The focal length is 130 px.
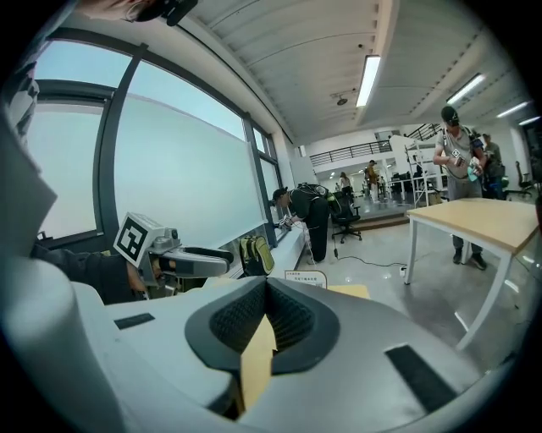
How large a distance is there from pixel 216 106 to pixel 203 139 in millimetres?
684

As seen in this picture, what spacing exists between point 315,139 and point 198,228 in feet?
12.288

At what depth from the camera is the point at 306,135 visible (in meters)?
3.198

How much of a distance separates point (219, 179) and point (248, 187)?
0.498 meters

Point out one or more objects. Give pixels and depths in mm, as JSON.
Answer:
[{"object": "card stand", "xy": [306, 278], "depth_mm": 321}]

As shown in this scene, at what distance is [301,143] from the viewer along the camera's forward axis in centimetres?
336.0

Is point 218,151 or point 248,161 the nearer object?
point 218,151

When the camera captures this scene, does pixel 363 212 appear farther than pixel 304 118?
Yes

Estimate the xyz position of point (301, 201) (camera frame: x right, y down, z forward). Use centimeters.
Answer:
(46.0, -20.5, 167.2)

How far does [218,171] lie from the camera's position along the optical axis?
119.1 centimetres

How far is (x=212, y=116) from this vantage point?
119.2cm

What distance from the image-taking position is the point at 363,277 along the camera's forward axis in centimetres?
119.4

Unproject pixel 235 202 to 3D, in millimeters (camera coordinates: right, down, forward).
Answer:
(-352, -157, 1358)

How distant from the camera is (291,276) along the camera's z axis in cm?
34.2

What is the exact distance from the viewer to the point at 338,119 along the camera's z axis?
252.1 cm

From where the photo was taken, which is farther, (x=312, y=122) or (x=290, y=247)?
(x=312, y=122)

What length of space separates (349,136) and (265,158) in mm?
3850

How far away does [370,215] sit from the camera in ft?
8.997
